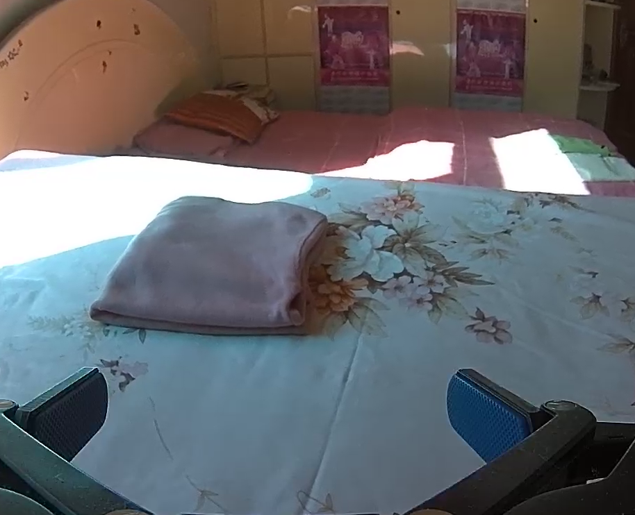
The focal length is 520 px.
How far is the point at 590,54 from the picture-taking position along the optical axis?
2.808 meters

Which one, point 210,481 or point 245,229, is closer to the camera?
point 210,481

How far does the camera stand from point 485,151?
1.745 meters

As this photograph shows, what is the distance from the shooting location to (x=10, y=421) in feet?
0.254

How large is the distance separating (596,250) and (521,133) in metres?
1.449

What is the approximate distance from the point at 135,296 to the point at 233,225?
7.39 inches

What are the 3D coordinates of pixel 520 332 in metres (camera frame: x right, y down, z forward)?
(0.221, 0.082, 0.531)

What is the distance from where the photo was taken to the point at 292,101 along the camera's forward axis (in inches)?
115.44

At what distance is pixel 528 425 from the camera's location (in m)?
0.090

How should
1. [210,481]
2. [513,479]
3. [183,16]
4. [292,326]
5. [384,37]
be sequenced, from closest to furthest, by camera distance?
[513,479] → [210,481] → [292,326] → [183,16] → [384,37]

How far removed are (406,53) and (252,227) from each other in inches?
91.99

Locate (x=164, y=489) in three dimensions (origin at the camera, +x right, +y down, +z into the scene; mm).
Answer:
(-121, 188, 376)

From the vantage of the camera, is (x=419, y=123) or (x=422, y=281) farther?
(x=419, y=123)

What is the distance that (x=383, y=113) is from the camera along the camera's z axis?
9.394 feet

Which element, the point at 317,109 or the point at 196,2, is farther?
the point at 317,109

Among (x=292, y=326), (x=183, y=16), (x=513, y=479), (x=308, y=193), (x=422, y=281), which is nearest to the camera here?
(x=513, y=479)

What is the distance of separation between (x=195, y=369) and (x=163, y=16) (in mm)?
2088

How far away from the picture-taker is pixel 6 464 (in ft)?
0.210

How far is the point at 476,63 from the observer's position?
2641 millimetres

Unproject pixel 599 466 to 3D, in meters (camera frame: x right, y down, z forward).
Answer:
(0.050, 0.037, 0.077)

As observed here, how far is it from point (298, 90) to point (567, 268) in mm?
2503

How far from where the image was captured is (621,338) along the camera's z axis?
1.646 ft

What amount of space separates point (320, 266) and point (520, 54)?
8.162 ft
